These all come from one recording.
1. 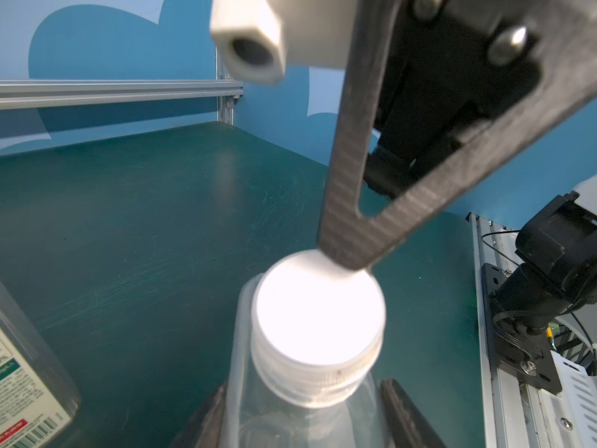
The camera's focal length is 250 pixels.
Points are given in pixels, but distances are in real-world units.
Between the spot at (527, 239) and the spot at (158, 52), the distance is 69.6 cm.
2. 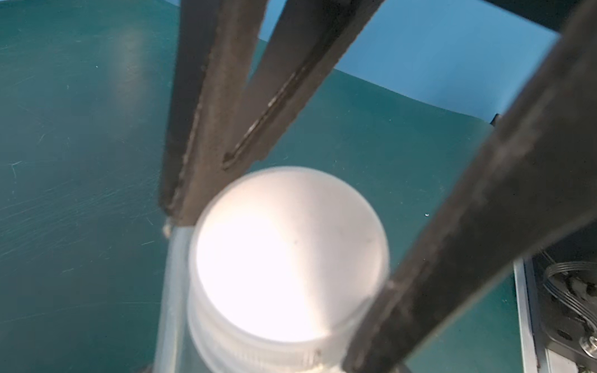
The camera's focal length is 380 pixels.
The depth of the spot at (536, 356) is 28.7 cm.
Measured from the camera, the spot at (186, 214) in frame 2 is 8.4 cm away.
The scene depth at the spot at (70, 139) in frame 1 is 48.4 cm.
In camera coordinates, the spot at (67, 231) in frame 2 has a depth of 25.1 cm.
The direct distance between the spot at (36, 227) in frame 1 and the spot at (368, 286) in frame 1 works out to 38.2 cm.
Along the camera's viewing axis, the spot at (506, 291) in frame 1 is 29.9 cm out.
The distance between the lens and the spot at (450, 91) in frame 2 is 56.0 cm.
